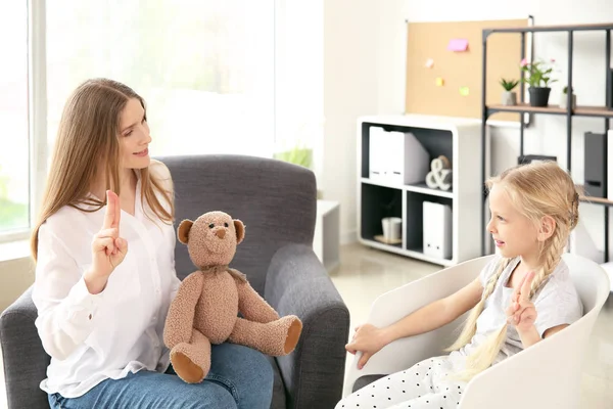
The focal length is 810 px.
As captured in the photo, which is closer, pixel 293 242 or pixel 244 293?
pixel 244 293

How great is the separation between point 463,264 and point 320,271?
38 cm

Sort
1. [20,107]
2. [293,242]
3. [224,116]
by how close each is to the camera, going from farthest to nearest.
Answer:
1. [224,116]
2. [20,107]
3. [293,242]

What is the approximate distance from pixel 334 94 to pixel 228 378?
3.23 meters

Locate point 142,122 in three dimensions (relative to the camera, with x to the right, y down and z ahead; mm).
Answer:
(-370, -186, 1825)

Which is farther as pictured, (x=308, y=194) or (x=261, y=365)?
(x=308, y=194)

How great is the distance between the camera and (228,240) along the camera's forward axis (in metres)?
1.88

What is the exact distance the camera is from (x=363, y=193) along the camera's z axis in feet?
15.8

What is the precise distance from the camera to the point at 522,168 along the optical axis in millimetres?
1836

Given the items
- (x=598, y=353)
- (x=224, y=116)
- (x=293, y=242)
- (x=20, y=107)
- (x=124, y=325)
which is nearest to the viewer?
(x=124, y=325)

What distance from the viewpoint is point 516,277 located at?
73.9 inches

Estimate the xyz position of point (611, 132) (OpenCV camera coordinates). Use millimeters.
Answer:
(1358, -321, 3600)

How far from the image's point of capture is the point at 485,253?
4172 mm

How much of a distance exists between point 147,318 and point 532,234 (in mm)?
874

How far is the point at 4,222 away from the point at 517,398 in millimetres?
2807

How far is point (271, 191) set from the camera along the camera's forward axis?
2.41 metres

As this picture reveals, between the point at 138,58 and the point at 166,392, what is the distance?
2.71 metres

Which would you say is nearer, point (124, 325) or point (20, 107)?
point (124, 325)

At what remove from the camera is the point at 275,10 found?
4758mm

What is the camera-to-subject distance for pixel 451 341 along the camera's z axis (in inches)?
81.0

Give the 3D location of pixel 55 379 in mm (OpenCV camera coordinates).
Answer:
(-533, 372, 1717)

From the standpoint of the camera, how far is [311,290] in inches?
78.6

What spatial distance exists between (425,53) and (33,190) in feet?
7.59
